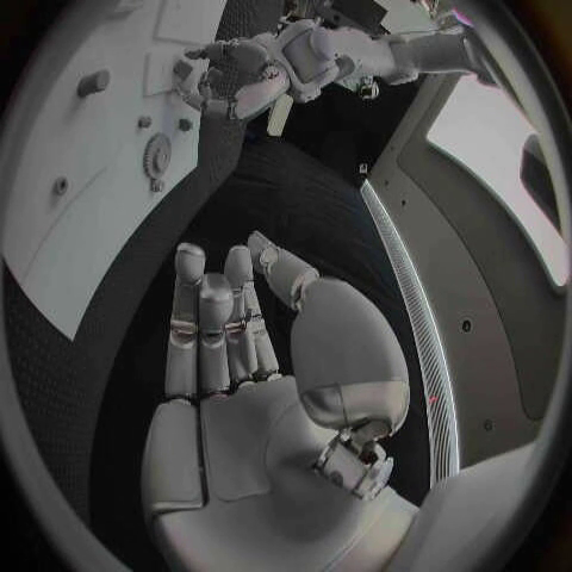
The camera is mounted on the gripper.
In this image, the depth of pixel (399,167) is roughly 129.3 cm.
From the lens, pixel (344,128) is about 152.6 cm away.
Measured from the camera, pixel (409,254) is 120.8 cm away.
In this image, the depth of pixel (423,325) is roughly 97.8 cm.
